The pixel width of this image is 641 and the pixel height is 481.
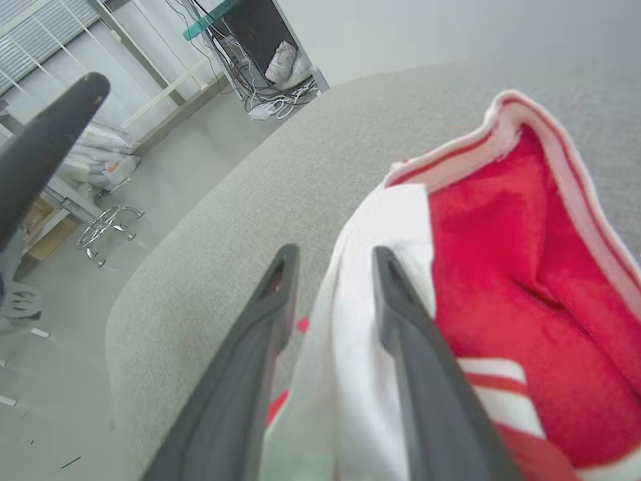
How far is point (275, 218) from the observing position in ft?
0.939

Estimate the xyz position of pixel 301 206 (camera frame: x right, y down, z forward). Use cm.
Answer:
(-1.6, -2.9, 27.9)

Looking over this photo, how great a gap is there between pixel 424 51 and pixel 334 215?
2.125 feet

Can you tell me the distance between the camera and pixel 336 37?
2.928 feet

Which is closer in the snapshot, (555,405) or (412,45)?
(555,405)

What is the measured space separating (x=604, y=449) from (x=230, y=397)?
12.2cm

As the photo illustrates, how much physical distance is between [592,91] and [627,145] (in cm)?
7.8

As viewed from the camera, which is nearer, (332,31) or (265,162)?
(265,162)

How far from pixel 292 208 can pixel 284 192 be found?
33 mm

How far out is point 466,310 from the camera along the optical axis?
138 millimetres

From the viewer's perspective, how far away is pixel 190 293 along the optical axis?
274 millimetres

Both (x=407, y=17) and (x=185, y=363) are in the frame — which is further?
(x=407, y=17)

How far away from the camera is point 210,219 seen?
0.347 metres

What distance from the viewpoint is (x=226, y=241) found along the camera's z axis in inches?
11.79

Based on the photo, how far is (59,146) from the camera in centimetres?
14.8

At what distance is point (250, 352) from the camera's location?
7.6 centimetres

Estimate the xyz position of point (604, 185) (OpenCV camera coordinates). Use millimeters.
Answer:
(151, -29, 162)
